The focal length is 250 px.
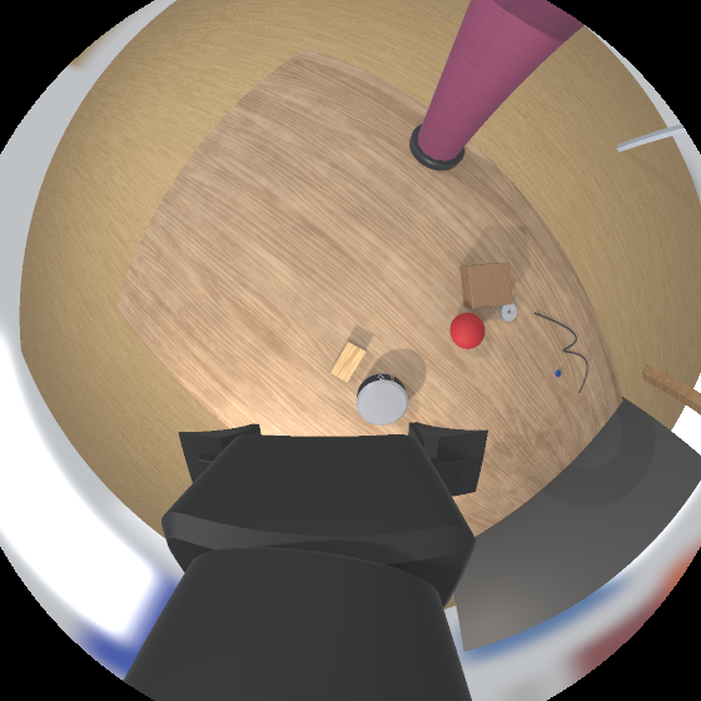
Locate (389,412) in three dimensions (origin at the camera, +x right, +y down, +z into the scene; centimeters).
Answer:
(6.4, 10.1, 39.7)

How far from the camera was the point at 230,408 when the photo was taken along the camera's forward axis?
457 millimetres

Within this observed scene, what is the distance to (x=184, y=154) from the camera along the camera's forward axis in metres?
0.904

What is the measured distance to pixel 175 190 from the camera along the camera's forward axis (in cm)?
33.1

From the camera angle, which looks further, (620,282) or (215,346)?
(620,282)

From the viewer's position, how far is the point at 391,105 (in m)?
0.275

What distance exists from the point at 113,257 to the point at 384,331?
1954 mm

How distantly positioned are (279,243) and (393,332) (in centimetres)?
23.2

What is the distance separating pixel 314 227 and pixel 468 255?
247 mm

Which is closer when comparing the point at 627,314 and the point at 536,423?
the point at 536,423

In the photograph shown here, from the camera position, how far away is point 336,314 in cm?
39.0

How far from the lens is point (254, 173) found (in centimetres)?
32.5

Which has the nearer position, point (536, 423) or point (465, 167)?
point (465, 167)

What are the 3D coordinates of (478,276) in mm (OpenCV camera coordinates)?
(188, -109, 323)

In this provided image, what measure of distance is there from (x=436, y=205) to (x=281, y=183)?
25.0 centimetres

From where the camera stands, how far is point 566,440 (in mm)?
444

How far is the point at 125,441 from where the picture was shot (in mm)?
1590

